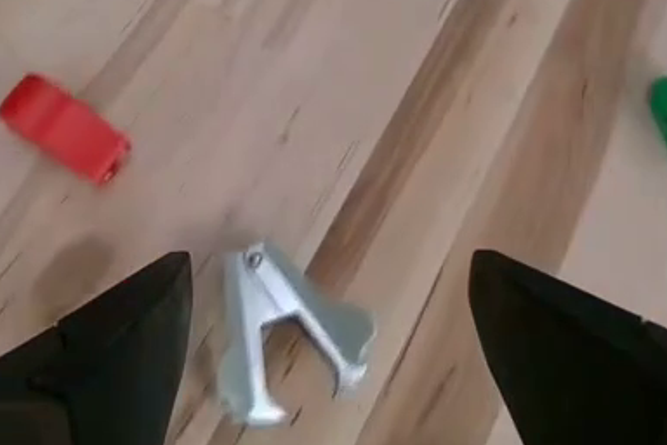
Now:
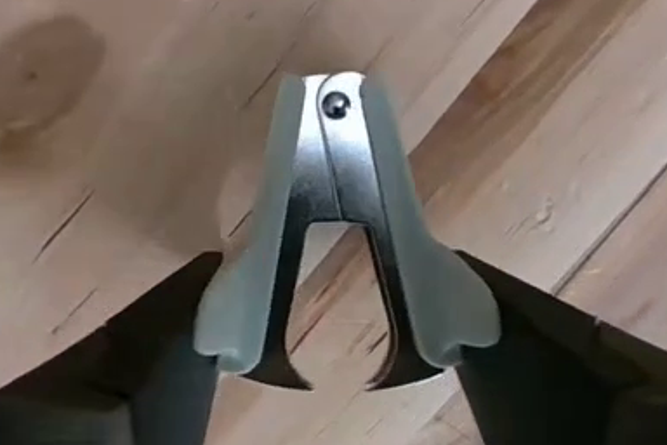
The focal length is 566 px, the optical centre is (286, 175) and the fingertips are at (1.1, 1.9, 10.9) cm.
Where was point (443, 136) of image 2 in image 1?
[321, 261]
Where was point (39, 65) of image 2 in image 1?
[73, 267]
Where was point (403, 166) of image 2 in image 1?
[304, 279]
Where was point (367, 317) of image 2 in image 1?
[308, 378]
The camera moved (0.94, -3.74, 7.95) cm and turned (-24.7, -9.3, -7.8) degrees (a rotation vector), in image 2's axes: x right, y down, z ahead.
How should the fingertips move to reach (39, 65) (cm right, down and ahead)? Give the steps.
Same point in image 1: (73, 267)
Lens distortion: small
With the camera's turn undone = (73, 267) rotated by (24.7, 9.3, 7.8) degrees = (175, -4)
Parallax in x = 175 - 39 = 136 px
Pixels from centre = 175 - 286 = -111 px
Depth = (focal length * move right - pixels from centre * move ahead) / parallax = (566 * 0.94 - (-111) * 7.95) / 136 = (532.04 - (-882.45)) / 136 = 1414.49 / 136 = 10.4 cm
Right of the camera = (x - centre x) * depth / focal length = (39 - 286) * 10.4 / 566 = -4.5 cm
Down from the camera = (y - centre y) * depth / focal length = (65 - 175) * 10.4 / 566 = -2.0 cm
Offset = (right, down, depth) - fingertips = (-4.5, -2.0, 10.4) - (1.1, 1.9, 10.9) = (-5.6, -3.9, -0.5) cm
Between the fingers? no
